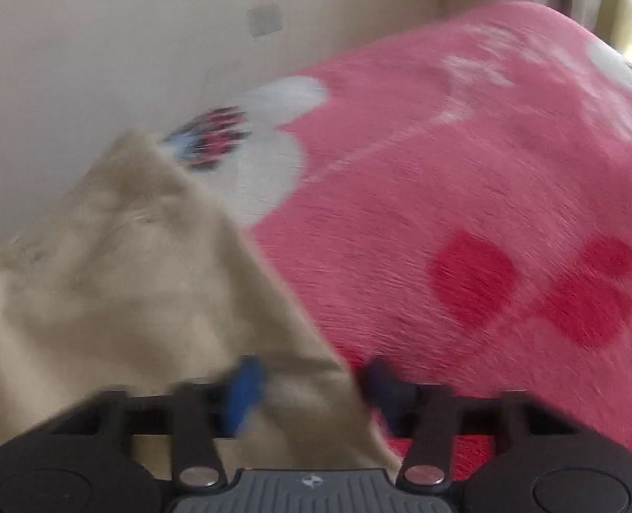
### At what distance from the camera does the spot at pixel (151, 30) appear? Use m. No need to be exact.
roughly 0.80 meters

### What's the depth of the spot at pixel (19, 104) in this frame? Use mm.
roughly 692 millimeters

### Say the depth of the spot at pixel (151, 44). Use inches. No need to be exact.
roughly 32 inches

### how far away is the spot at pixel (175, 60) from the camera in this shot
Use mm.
roughly 891 millimeters

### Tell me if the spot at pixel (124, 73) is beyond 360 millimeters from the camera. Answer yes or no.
yes

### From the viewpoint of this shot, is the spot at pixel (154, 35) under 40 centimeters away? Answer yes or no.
no

